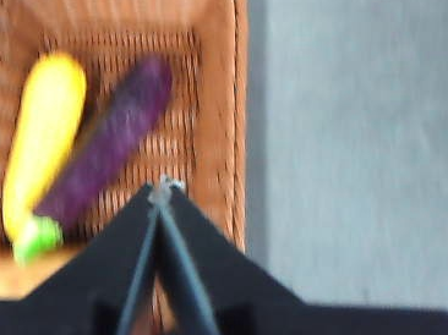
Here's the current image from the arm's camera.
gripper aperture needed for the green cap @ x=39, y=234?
0.023 m.
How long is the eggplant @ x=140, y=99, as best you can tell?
0.159 m.
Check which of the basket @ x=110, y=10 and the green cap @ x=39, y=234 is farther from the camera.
The basket.
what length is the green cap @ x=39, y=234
0.033 m.
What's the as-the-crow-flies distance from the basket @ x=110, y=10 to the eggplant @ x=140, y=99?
0.092 m.
